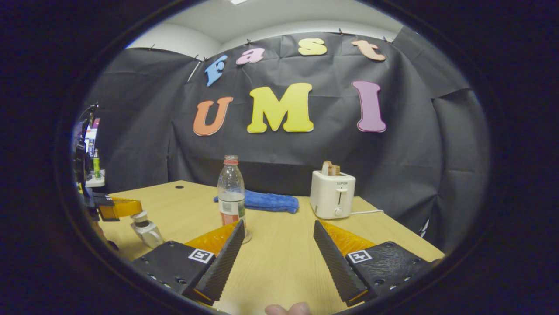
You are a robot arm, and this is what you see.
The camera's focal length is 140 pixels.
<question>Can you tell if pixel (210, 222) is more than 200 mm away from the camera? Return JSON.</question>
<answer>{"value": true}</answer>
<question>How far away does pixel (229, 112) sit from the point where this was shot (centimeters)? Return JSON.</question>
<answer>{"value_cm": 80.1}</answer>
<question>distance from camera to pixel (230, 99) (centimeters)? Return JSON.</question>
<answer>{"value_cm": 81.7}</answer>
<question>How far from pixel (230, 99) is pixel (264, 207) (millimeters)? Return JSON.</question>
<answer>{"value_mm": 788}</answer>
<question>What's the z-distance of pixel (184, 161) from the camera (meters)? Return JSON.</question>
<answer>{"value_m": 0.913}</answer>
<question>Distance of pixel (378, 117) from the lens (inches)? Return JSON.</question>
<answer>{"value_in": 20.1}</answer>
